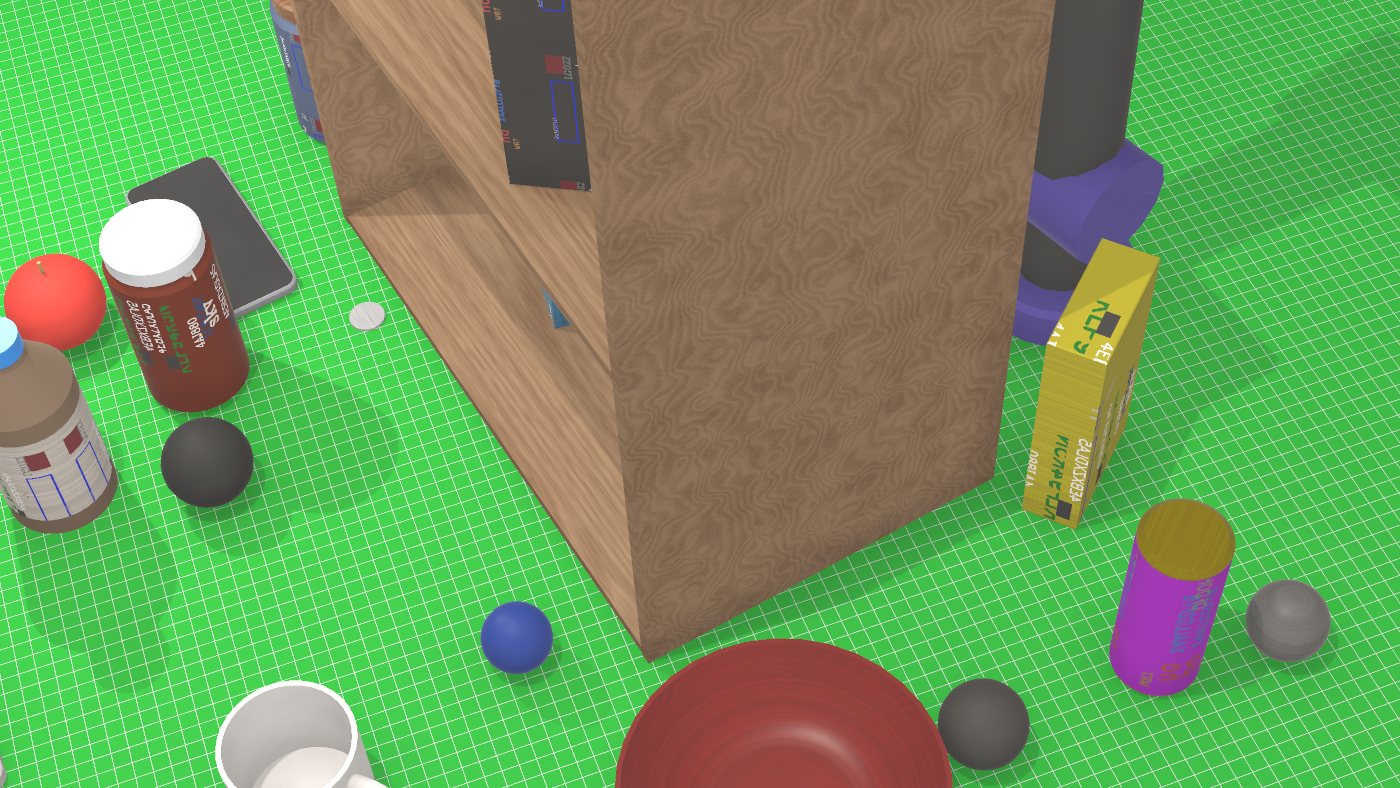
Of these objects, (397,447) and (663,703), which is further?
(397,447)

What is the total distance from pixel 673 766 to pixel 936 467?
0.244 meters

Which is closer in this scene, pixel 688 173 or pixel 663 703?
pixel 688 173

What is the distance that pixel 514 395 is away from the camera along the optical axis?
139.1cm

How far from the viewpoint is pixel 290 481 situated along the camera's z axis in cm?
136.5

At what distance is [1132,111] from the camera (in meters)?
1.538

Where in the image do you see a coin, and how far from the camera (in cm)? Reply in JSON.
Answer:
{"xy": [367, 316], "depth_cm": 144.3}

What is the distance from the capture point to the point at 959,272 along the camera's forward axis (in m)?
1.157

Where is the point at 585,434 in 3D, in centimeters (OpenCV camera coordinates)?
(-7.3, 2.6, 137.0)

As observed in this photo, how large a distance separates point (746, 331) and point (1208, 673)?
1.243ft

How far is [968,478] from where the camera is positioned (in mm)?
1331

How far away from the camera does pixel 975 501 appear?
133.8 cm

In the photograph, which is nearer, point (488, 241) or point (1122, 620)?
point (1122, 620)

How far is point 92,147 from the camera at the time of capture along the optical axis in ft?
5.090

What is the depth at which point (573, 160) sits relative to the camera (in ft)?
3.672

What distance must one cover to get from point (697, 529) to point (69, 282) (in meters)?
0.480

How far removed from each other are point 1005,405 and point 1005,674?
19.9cm

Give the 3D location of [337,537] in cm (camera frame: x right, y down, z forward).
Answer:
(-22.6, 9.0, 133.8)
